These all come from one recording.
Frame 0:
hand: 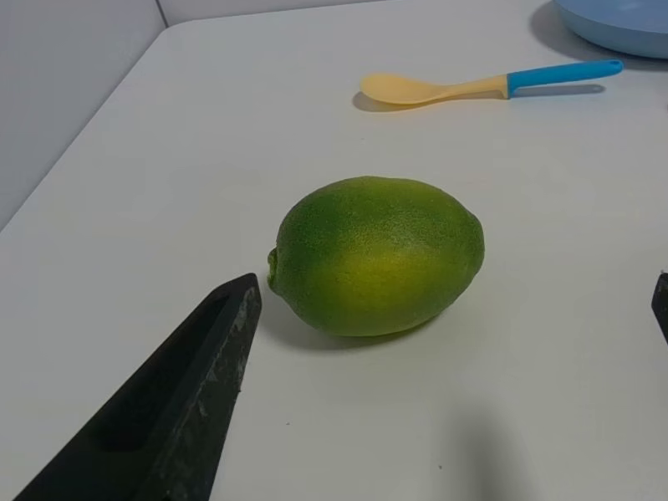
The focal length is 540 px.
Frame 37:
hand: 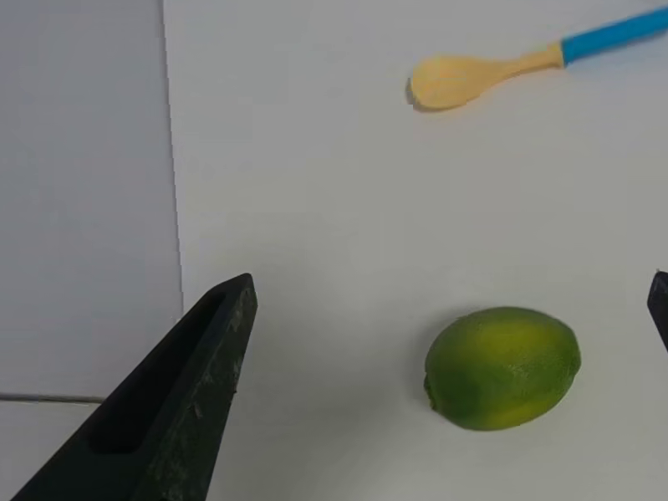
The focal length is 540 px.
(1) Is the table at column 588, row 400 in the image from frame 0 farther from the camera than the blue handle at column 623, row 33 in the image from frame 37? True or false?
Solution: False
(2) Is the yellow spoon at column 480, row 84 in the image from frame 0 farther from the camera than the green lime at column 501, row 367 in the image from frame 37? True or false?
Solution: True
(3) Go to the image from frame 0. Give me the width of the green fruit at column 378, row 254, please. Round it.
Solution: ~8cm
